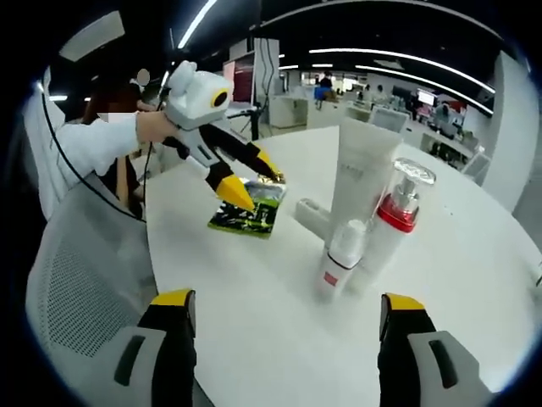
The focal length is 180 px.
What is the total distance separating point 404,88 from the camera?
10.050ft

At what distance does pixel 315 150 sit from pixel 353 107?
2256 mm

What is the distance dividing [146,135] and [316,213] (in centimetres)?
29.7

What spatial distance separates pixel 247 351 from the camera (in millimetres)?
149

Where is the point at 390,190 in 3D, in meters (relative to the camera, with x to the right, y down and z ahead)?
(0.094, -0.018, 0.135)

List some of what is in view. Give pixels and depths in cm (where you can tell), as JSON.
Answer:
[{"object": "tube", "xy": [360, 182], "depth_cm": 15.3}, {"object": "mesh chair", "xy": [77, 280]}]

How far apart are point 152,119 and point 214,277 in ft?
0.789

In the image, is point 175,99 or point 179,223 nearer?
point 175,99

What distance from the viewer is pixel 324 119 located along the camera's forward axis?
2.664 m

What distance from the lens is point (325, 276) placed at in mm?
175

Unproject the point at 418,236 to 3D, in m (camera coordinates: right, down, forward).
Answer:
(0.268, 0.050, 0.275)

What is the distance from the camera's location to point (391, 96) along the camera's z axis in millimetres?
3382

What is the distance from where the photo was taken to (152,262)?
0.771ft

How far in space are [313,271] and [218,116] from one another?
0.254 meters

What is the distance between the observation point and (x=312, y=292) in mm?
209

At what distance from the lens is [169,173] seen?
489 millimetres

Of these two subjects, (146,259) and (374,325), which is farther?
(146,259)

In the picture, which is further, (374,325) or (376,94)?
(376,94)
